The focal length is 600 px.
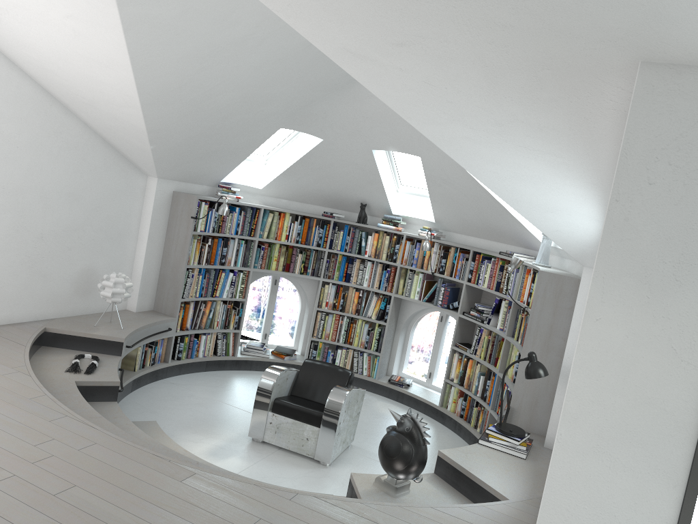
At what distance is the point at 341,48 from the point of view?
3188mm

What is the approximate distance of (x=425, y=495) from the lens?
399 centimetres

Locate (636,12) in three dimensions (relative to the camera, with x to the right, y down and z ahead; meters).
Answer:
(1.10, -0.89, 2.32)

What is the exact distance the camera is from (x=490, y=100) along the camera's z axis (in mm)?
3158

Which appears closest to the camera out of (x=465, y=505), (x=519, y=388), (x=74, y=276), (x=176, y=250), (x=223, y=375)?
(x=465, y=505)

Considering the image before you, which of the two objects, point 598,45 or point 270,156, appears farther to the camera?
point 270,156

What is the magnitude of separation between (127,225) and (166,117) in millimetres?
1681

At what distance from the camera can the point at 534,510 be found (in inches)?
146

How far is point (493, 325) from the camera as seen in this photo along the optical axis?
258 inches

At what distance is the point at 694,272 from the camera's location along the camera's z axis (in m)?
2.45

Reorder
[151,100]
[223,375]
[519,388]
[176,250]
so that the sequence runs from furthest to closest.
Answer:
1. [223,375]
2. [176,250]
3. [519,388]
4. [151,100]

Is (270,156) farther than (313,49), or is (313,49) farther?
(270,156)

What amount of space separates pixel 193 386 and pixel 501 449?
11.6 feet

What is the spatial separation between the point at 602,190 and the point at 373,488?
237 centimetres

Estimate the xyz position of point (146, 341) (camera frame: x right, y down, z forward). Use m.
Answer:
(-2.09, 1.00, 6.22)

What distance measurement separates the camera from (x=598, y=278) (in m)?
2.60

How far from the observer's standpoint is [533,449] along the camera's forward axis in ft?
15.5

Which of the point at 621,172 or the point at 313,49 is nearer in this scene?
the point at 621,172

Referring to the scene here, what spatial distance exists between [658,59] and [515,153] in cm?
112

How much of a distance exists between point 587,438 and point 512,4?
187 centimetres

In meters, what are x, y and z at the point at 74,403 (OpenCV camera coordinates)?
(-1.99, 1.15, 4.37)

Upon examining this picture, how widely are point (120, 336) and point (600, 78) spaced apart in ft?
15.2

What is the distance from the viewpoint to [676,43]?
2.39 m
